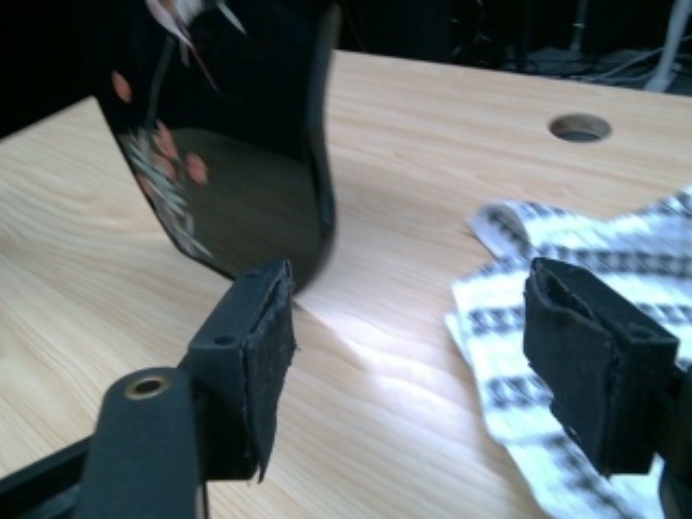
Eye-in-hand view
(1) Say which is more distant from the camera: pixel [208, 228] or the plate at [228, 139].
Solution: pixel [208, 228]
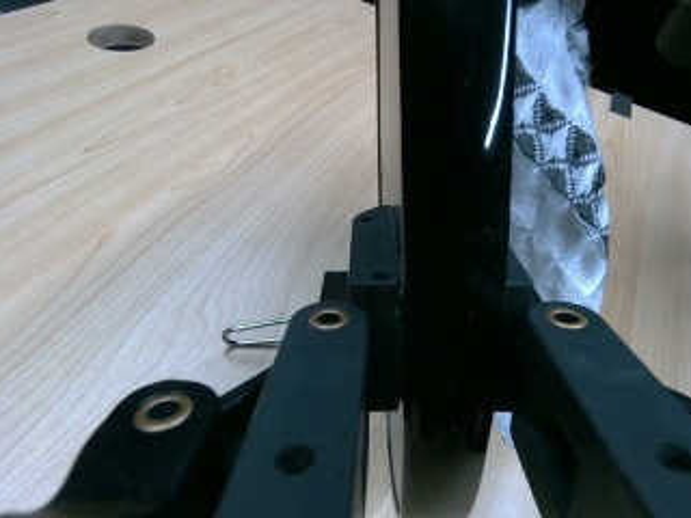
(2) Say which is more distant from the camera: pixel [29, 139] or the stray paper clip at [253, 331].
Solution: pixel [29, 139]
